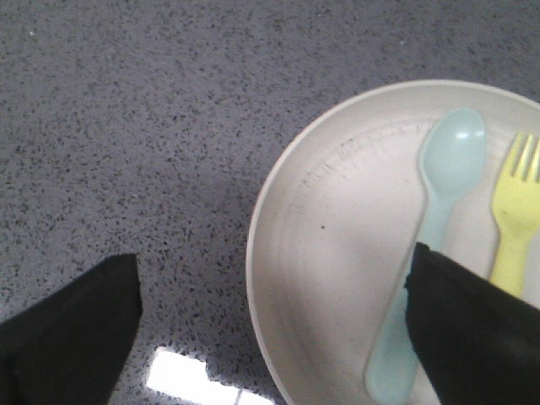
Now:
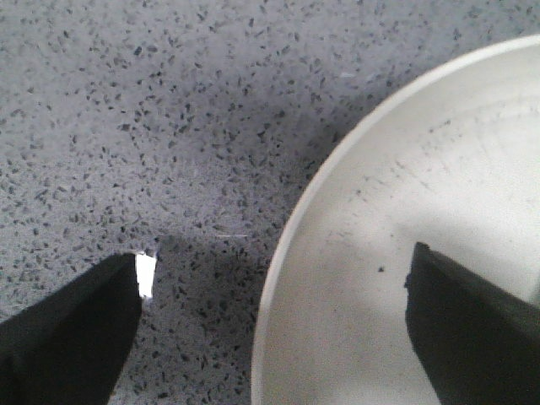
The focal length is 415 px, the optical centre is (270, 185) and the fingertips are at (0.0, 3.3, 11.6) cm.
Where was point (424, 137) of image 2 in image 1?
[339, 148]
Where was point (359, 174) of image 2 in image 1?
[303, 170]
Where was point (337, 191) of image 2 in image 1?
[290, 180]
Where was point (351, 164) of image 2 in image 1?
[295, 164]
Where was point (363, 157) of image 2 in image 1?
[302, 160]
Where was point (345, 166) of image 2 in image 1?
[292, 165]
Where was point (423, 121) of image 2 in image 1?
[336, 139]
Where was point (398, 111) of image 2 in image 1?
[317, 132]
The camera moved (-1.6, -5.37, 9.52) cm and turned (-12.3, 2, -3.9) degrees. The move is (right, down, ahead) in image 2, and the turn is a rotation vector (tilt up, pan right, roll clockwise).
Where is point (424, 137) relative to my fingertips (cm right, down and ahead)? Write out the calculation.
Same point in image 1: (339, 148)
Lens distortion: small
Without the rotation = (339, 148) rotated by (12.3, -2, 3.9) degrees = (332, 60)
Disparity in x = 332 - 424 = -92 px
Pixels from centre = 332 - 270 = 62 px
Depth = (focal length × move right - pixels from centre × move ahead) / disparity = (415 × (-1.6) - 62 × 9.52) / (-92) = (-664 - 590.24) / (-92) = -1254.24 / (-92) = 13.6 cm
Right of the camera = (x - centre x) × depth / focal length = (424 - 270) × 13.6 / 415 = 5.0 cm
Down from the camera = (y - centre y) × depth / focal length = (137 - 185) × 13.6 / 415 = -1.6 cm
From the fingertips = (right, down, depth) - fingertips = (5.0, -1.6, 13.6) - (0.0, 3.3, 11.6) = (5.0, -4.9, 2.0) cm
If I closed now, would that point be between the fingertips? no
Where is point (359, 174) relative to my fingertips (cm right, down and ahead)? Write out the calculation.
Same point in image 1: (303, 170)
Lens distortion: small
Without the rotation = (303, 170) rotated by (12.3, -2, 3.9) degrees = (293, 81)
Disparity in y = 81 - 174 = -93 px
Pixels from centre = 81 - 185 = -104 px
Depth = (focal length × move down - pixels from centre × move ahead) / disparity = (415 × (-5.37) - (-104) × 9.52) / (-93) = (-2228.55 - (-990.08)) / (-93) = -1238.47 / (-93) = 13.3 cm
Right of the camera = (x - centre x) × depth / focal length = (359 - 270) × 13.3 / 415 = 2.9 cm
Down from the camera = (y - centre y) × depth / focal length = (174 - 185) × 13.3 / 415 = -0.4 cm
From the fingertips = (right, down, depth) - fingertips = (2.9, -0.4, 13.3) - (0.0, 3.3, 11.6) = (2.9, -3.7, 1.7) cm
If I closed now, would that point be between the fingertips? no
